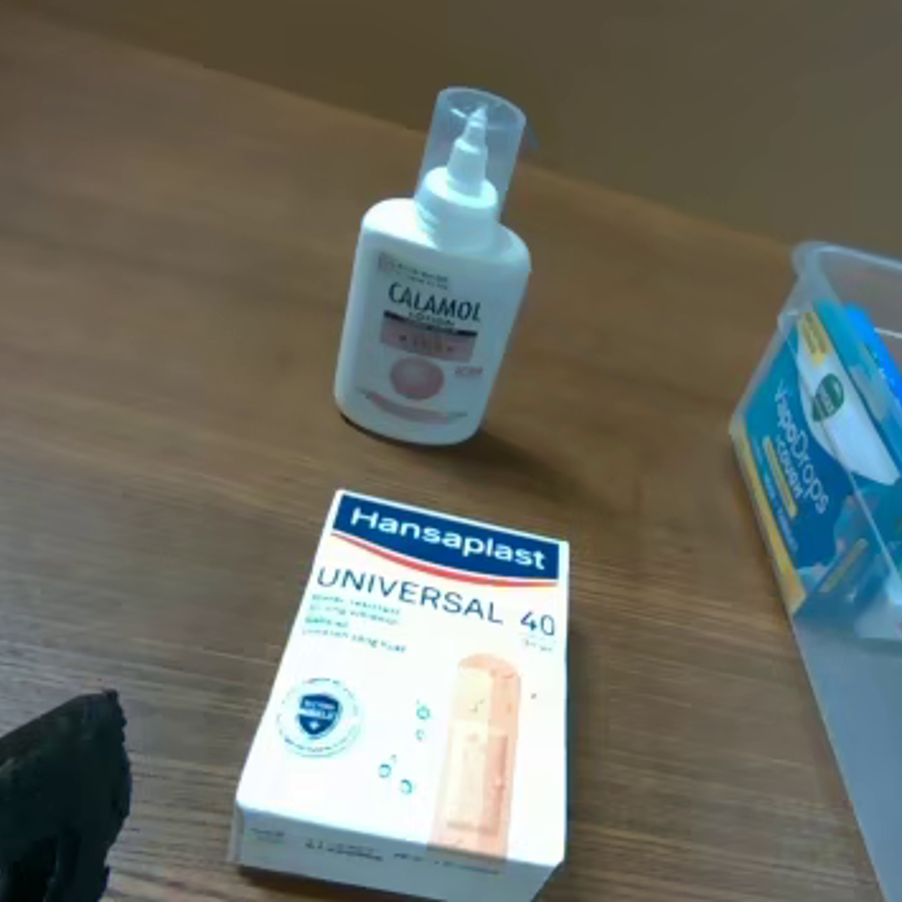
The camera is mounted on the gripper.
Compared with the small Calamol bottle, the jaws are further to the right in the image.
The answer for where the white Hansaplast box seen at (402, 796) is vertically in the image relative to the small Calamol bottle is down.
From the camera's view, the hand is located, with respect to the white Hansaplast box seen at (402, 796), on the right.
